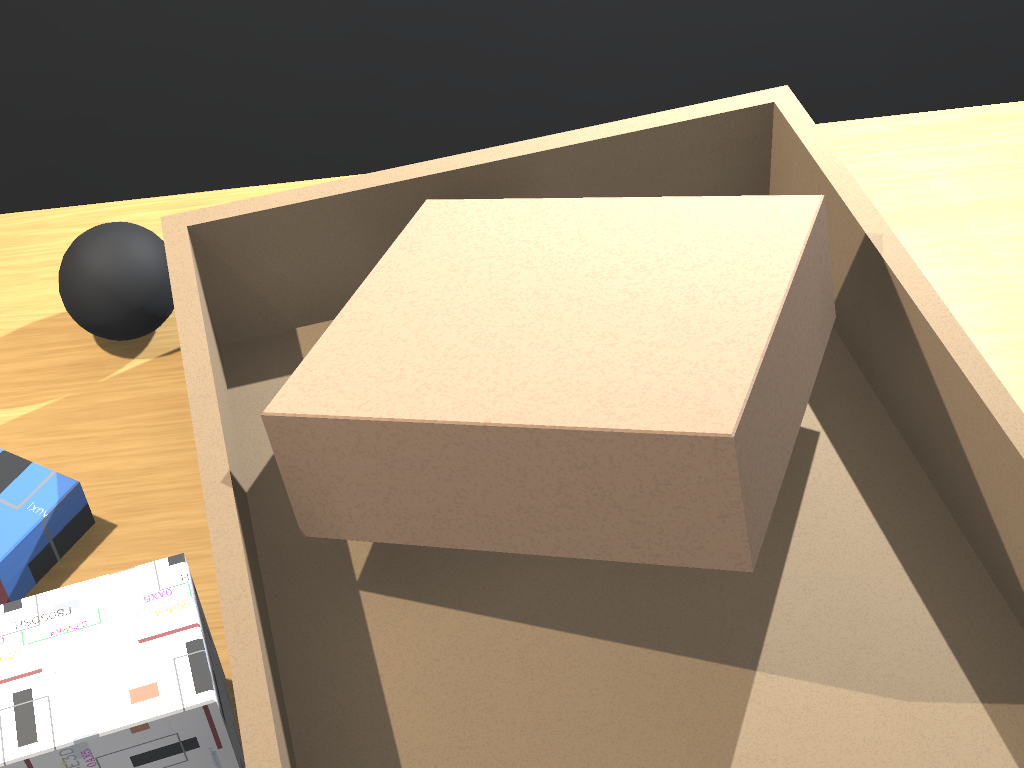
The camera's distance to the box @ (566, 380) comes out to 56.5cm.
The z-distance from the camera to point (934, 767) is 55.8cm.
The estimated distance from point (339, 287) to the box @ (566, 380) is 21.2cm.
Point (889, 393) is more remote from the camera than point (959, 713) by 10.5cm.
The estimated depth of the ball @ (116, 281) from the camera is 72.2cm.
